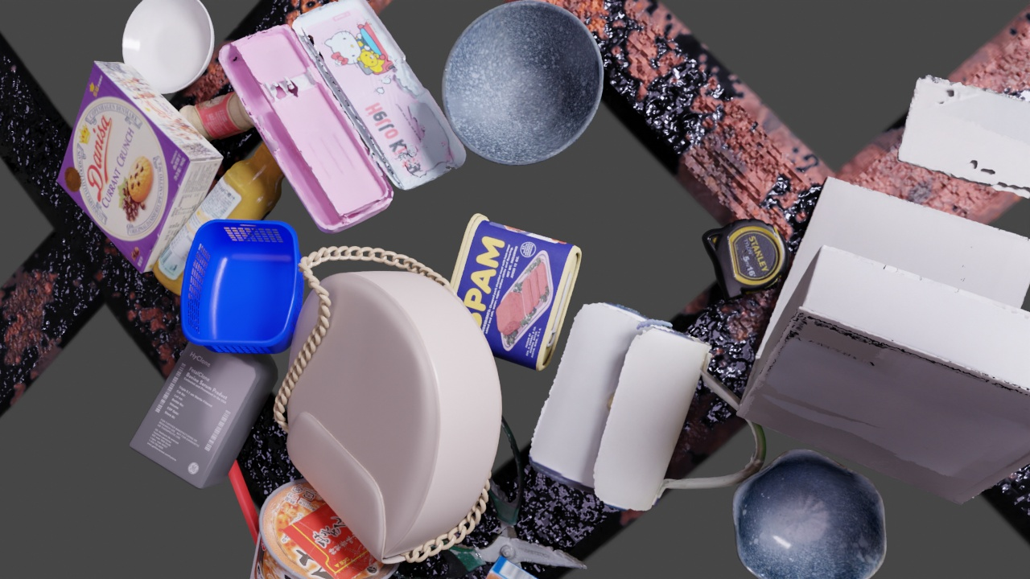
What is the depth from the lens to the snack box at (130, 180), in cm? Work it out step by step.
Opposite edges: (86, 86), (201, 202)
Actual span across the line of sight: about 15.8 cm
Apparent span = sqrt((201 - 86)^2 + (202 - 86)^2) = 163 px
Focal length: about 740 px
Distance from the camera = focal length * actual span / apparent span = 740 * 15.8 / 163 = 71.7 cm
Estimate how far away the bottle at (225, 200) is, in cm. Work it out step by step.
Opposite edges: (158, 281), (277, 163)
Actual span across the line of sight: about 15.9 cm
Apparent span = sqrt((277 - 158)^2 + (281 - 163)^2) = 168 px
Distance from the camera = focal length * actual span / apparent span = 740 * 15.9 / 168 = 70.0 cm
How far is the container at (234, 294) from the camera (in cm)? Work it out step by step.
Opposite edges: (242, 220), (242, 353)
Actual span across the line of sight: about 11.8 cm
Apparent span = 353 - 220 = 133 px
Distance from the camera = focal length * actual span / apparent span = 740 * 11.8 / 133 = 65.7 cm
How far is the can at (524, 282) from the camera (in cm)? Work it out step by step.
Opposite edges: (538, 234), (498, 357)
Actual span across the line of sight: about 11.1 cm
Apparent span = sqrt((538 - 498)^2 + (357 - 234)^2) = 129 px
Distance from the camera = focal length * actual span / apparent span = 740 * 11.1 / 129 = 63.7 cm
